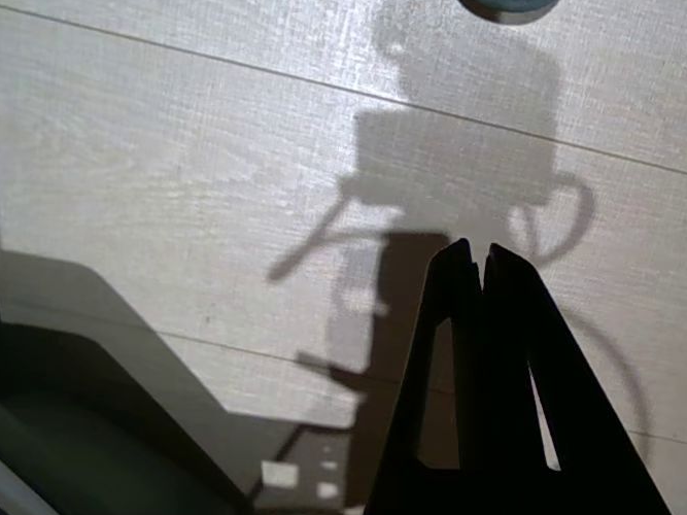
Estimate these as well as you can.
the spot at (624, 138) distance to camera ... 42 cm
the spot at (421, 203) distance to camera ... 45 cm
the spot at (104, 84) distance to camera ... 46 cm
the spot at (680, 490) distance to camera ... 49 cm
the spot at (230, 346) distance to camera ... 49 cm
